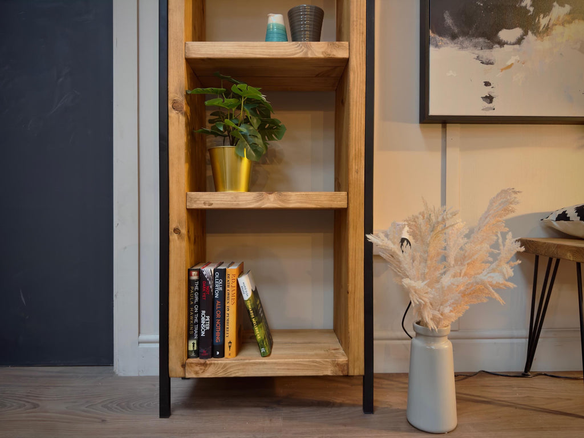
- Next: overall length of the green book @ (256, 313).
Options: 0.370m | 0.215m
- 0.215m
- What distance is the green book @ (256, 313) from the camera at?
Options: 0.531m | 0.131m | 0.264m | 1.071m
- 1.071m
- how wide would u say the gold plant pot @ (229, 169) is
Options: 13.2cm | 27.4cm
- 13.2cm
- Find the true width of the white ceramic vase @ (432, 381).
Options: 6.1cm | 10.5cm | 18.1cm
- 10.5cm
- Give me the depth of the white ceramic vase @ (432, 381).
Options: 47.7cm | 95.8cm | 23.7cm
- 95.8cm
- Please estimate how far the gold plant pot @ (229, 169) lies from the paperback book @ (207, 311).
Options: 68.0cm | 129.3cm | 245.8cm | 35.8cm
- 35.8cm
